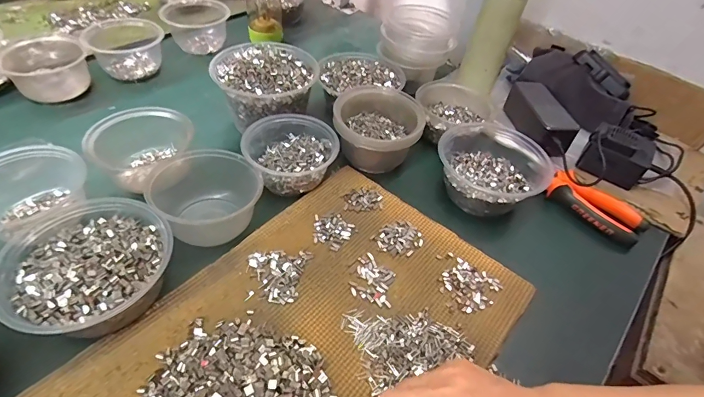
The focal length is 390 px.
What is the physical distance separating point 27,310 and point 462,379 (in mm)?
335

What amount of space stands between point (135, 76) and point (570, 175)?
2.171ft

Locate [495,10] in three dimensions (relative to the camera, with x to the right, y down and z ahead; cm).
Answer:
(21.2, -27.9, 58.0)

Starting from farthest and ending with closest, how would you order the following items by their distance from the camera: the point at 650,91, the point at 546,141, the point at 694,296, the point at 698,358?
the point at 650,91
the point at 546,141
the point at 694,296
the point at 698,358

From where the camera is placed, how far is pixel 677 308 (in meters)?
0.439

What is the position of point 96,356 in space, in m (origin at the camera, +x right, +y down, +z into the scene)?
(-0.215, 0.133, 0.330)

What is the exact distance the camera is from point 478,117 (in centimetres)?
58.6

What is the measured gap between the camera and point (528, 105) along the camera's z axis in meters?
0.590

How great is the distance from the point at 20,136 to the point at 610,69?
2.829ft

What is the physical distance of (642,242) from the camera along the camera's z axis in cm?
49.3

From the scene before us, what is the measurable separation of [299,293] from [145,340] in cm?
13.9

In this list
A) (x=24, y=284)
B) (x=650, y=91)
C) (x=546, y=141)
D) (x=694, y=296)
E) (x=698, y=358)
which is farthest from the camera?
(x=650, y=91)

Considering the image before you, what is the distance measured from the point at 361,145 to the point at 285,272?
0.590ft

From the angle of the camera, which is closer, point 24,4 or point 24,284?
point 24,284

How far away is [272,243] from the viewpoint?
0.423m

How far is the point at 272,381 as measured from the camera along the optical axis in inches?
12.14

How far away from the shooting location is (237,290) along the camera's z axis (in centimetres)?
38.5

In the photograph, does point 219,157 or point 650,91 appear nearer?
point 219,157

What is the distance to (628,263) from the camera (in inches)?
19.25

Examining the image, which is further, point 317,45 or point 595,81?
point 317,45

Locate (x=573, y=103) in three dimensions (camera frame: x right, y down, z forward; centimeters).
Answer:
(36.8, -15.8, 64.9)

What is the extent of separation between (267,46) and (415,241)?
35.7 cm

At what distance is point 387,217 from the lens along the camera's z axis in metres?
0.463
